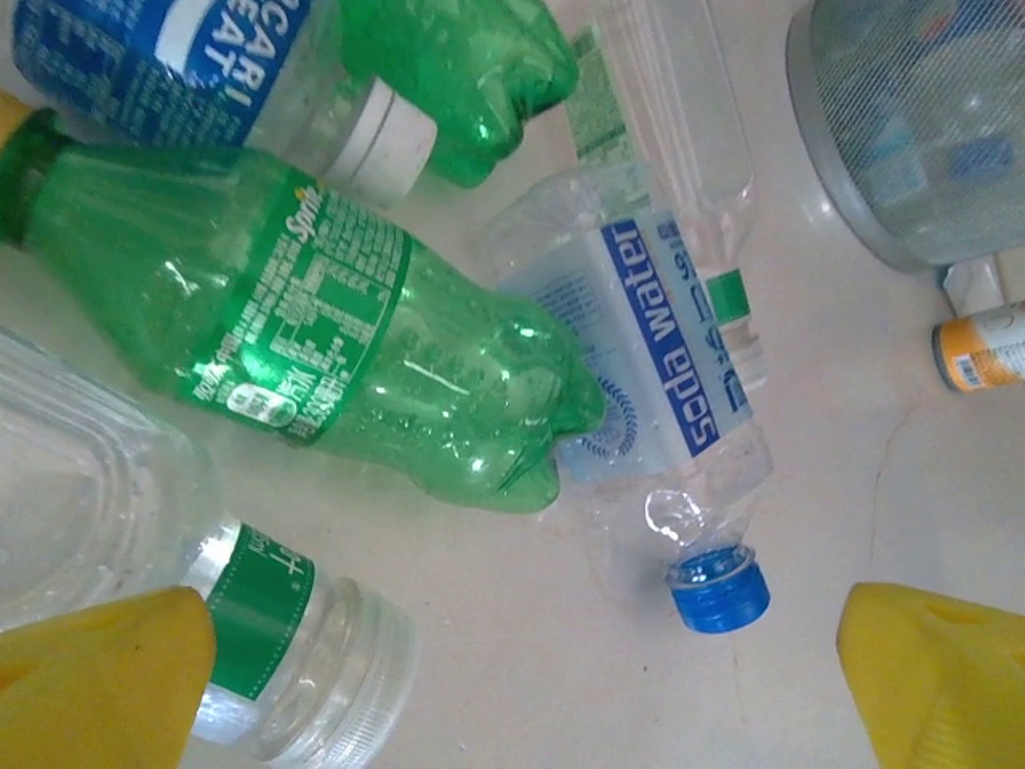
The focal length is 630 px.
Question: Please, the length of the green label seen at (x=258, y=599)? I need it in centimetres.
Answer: about 2.9cm

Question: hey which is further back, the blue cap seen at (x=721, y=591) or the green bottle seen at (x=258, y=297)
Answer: the blue cap

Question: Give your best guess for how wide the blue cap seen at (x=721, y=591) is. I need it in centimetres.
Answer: about 3.1cm

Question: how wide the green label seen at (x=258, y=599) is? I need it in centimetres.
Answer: about 1.8cm

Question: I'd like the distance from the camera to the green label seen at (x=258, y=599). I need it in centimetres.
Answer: about 12.2cm

